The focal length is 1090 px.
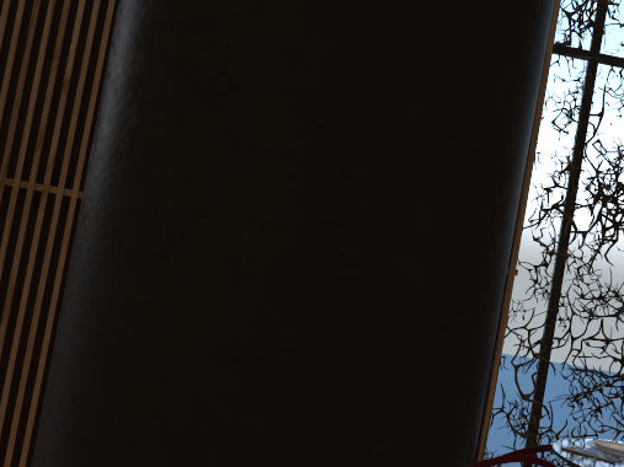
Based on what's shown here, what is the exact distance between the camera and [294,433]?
61cm

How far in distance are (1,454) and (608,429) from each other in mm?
3506

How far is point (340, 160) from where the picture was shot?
0.61 meters

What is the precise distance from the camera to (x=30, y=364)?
6.05 m

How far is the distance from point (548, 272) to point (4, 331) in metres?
3.27

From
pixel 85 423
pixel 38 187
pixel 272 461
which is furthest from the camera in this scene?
pixel 38 187

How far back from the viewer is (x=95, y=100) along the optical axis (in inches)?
237

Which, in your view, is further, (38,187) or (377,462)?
(38,187)

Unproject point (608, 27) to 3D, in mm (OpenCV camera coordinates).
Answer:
(1891, -1314, 6853)

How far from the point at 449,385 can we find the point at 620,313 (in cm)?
652

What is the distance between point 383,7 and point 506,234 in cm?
18

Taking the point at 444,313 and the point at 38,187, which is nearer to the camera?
the point at 444,313

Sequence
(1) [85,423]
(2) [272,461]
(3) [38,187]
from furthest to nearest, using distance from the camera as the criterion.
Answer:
(3) [38,187], (1) [85,423], (2) [272,461]

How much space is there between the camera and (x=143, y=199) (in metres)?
0.64

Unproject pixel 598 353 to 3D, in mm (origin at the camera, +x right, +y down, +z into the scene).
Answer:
(1808, 755, 6878)

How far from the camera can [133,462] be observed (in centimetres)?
63

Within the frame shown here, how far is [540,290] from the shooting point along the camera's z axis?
269 inches

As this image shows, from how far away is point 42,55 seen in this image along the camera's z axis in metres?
5.98

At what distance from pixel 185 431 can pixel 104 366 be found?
68mm

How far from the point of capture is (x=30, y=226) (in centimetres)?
604

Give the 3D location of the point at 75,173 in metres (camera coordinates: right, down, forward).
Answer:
(-1.31, -0.33, 6.06)

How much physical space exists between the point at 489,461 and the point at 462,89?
501cm

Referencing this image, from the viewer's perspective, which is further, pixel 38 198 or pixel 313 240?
pixel 38 198
